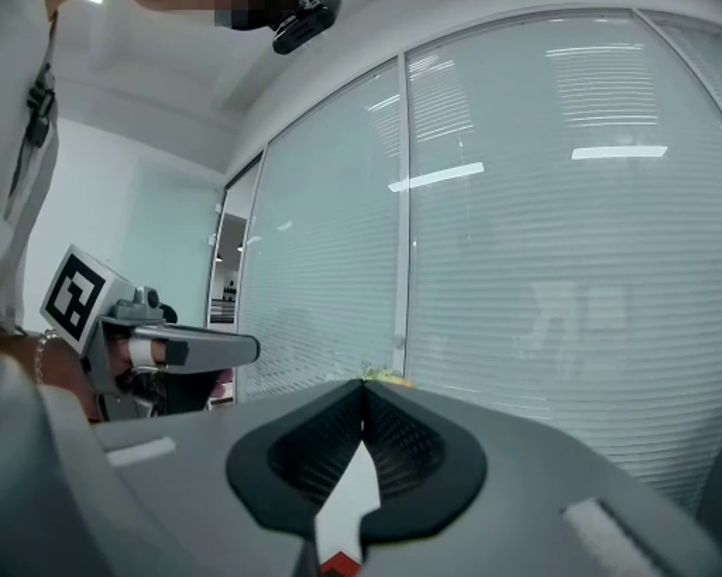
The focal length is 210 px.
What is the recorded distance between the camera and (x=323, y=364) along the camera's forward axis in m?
0.72

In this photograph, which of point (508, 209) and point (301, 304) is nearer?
point (508, 209)

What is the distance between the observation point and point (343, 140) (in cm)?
79.5

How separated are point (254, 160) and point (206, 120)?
1.16 meters

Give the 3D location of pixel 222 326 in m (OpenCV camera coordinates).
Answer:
(-1.555, 0.443, 2.153)

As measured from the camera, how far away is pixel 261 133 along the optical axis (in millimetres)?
1416

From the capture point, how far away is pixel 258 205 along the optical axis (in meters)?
1.20

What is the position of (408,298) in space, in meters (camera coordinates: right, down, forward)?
(0.124, 0.027, 0.553)

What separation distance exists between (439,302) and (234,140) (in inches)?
109.66

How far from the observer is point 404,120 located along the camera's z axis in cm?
61.1

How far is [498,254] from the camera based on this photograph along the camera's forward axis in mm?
428

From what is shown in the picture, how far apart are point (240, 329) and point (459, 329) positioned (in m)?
1.16

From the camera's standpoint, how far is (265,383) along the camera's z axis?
3.101 ft

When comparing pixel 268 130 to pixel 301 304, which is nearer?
pixel 301 304

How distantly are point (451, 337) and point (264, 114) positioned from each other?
2248mm

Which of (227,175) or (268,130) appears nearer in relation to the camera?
(268,130)

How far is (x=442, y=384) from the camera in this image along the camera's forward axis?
483 mm
